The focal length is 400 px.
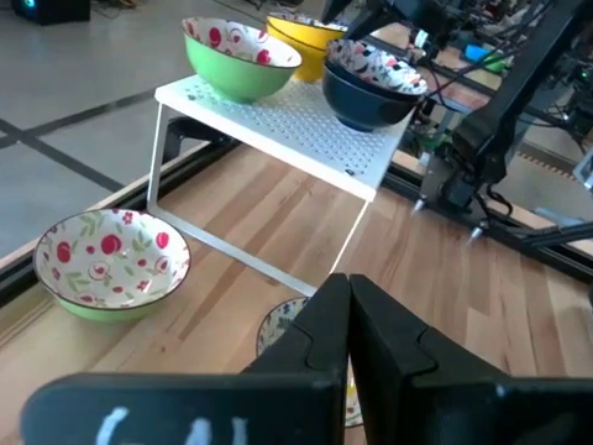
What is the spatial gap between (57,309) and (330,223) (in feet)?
1.132

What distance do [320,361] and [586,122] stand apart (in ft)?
5.789

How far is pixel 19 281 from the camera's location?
1.133 feet

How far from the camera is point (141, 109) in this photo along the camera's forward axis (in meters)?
2.411

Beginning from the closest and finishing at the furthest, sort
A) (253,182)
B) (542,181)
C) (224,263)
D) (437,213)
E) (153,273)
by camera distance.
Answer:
(153,273)
(224,263)
(253,182)
(437,213)
(542,181)

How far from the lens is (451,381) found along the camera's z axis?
2.10 inches

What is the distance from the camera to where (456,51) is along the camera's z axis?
1897mm

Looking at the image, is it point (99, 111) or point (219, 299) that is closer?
point (219, 299)

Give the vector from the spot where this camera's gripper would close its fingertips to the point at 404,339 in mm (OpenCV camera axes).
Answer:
(3, 0, -41)

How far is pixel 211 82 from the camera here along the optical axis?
0.389 metres

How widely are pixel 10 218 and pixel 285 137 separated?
1.526m

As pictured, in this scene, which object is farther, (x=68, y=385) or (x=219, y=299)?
(x=219, y=299)

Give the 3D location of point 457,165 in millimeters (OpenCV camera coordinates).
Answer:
(273, -97, 665)

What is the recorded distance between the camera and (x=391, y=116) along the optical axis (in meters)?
0.418

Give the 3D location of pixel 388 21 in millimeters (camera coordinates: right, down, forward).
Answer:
(105, -228, 450)

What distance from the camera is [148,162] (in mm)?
2016

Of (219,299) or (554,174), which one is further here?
(554,174)

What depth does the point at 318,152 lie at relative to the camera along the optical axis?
0.384 meters

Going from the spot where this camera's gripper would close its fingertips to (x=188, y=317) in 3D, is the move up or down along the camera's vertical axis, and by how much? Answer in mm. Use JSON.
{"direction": "down", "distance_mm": 69}

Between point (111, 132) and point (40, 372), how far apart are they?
2.062 meters

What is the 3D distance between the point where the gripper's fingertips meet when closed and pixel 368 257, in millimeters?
437

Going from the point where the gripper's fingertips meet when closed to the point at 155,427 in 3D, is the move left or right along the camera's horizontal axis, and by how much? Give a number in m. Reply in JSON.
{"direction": "left", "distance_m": 0.028}

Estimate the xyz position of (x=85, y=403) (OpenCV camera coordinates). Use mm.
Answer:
(-18, 16, 35)

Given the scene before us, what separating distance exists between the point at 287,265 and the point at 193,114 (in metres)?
0.199

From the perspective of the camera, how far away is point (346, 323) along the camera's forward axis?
0.246ft

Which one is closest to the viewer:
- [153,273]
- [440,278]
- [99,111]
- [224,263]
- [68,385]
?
[68,385]

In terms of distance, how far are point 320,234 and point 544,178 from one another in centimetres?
306.4
